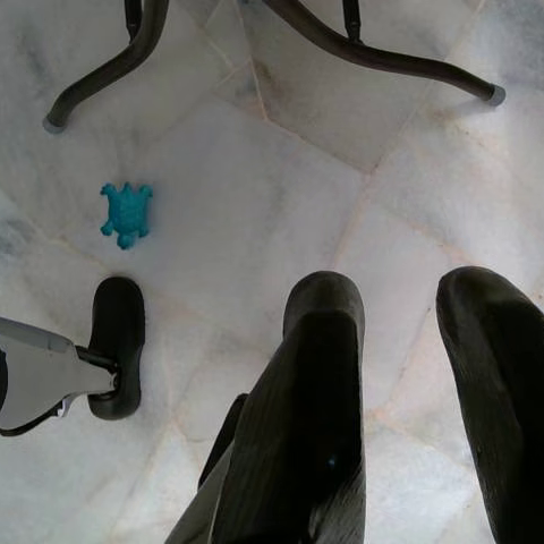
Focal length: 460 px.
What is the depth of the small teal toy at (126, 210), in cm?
64.4
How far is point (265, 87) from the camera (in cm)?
64.6
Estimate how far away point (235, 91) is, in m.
0.647
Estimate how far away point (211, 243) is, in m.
0.645
